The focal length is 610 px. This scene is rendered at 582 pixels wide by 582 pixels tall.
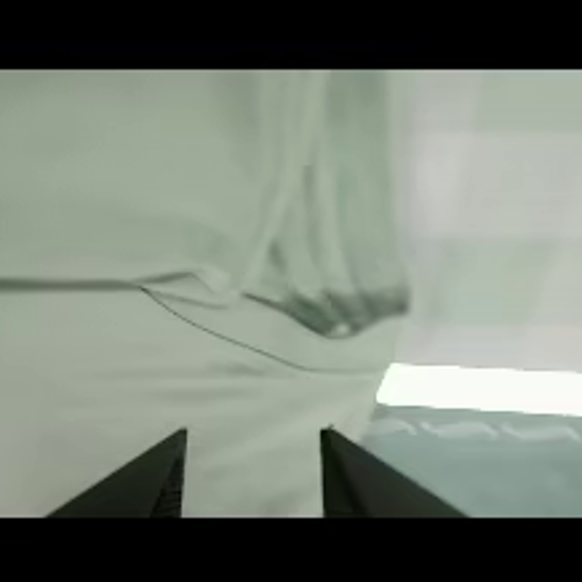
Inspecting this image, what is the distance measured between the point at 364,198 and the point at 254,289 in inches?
2.32

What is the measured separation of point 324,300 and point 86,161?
4.36 inches

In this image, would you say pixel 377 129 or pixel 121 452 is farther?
pixel 121 452

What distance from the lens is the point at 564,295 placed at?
258 mm

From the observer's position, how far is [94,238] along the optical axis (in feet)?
0.820

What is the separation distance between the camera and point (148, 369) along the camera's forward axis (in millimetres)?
283

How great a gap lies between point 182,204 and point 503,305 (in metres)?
0.138

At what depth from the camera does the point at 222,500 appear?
1.081ft

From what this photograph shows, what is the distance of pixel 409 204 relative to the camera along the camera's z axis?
23.9 cm

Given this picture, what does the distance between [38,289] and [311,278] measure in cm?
11.9

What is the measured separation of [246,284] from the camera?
0.258 m

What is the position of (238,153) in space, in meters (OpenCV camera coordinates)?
(-0.020, -0.051, 0.231)

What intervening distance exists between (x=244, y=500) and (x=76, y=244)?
0.552 ft

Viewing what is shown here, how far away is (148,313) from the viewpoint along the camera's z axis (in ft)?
0.874

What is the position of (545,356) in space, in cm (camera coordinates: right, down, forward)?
(11.1, 2.9, 27.5)

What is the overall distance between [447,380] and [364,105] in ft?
0.428

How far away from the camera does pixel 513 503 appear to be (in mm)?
326

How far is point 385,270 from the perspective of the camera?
25.4 cm

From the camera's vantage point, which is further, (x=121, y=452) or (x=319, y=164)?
(x=121, y=452)

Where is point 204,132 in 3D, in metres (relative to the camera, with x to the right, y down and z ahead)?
(-0.032, -0.059, 0.228)
